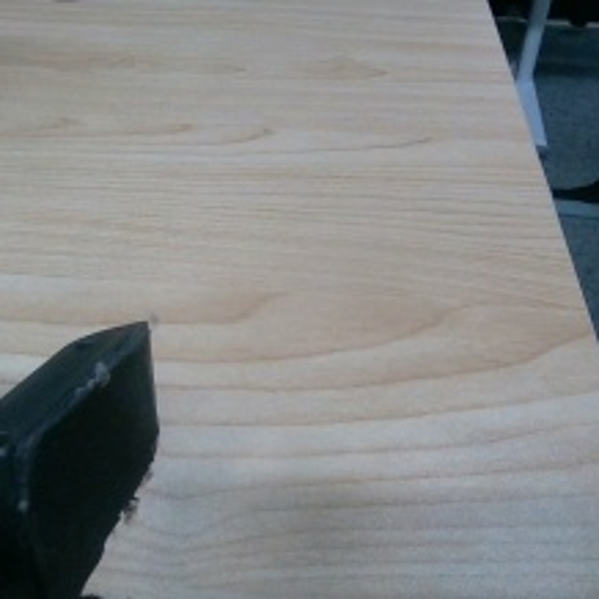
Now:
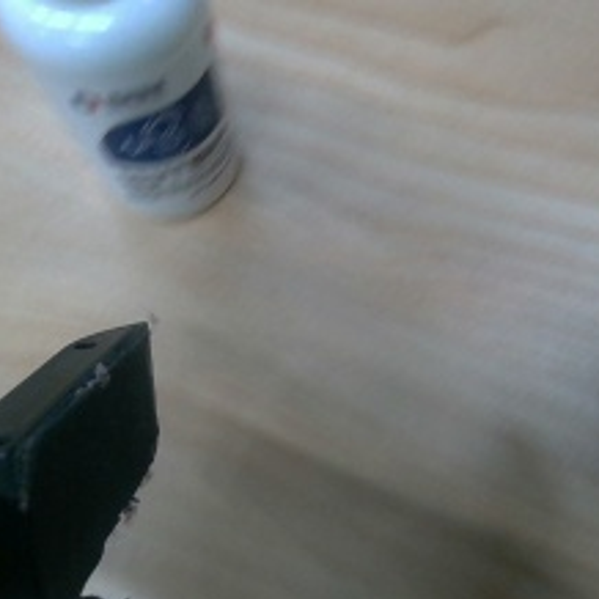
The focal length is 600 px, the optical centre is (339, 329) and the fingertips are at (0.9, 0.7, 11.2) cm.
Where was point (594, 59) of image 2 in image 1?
[355, 303]
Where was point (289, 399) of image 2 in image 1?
out of view
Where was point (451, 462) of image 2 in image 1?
out of view
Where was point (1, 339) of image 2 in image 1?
out of view
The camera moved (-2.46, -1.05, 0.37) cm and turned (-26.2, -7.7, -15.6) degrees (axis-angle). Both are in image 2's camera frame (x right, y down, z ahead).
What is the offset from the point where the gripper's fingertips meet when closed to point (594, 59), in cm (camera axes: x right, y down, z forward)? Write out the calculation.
In image 1: (355, 303)
Lens distortion: small
Corrected for the turn = (355, 303) rotated by (26.2, 7.7, 15.6) degrees = (494, 20)
Parallax in x = 494 - 594 = -100 px
Pixels from centre = 494 - 339 = 155 px
Depth = (focal length · move right - pixels from centre · move ahead) / parallax = (600 · (-2.46) - 155 · 0.37) / (-100) = (-1476 - 57.35) / (-100) = -1533.35 / (-100) = 15.3 cm
Right of the camera = (x - centre x) · depth / focal length = (594 - 339) · 15.3 / 600 = 6.5 cm
Down from the camera = (y - centre y) · depth / focal length = (59 - 329) · 15.3 / 600 = -6.9 cm
Offset = (right, down, depth) - fingertips = (6.5, -6.9, 15.3) - (0.9, 0.7, 11.2) = (5.6, -7.6, 4.1) cm
Is that point where the fingertips would close? no
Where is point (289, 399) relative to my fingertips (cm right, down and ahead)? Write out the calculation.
In image 1: out of view, so can't triangulate
Depth ≈ 12.0 cm
Right of the camera = (x - centre x) · depth / focal length = (289 - 339) · 12.0 / 600 = -1.0 cm
Down from the camera = (y - centre y) · depth / focal length = (399 - 329) · 12.0 / 600 = 1.4 cm
Offset = (right, down, depth) - fingertips = (-1.0, 1.4, 12.0) - (0.9, 0.7, 11.2) = (-1.9, 0.7, 0.8) cm
Is that point where the fingertips would close? maybe
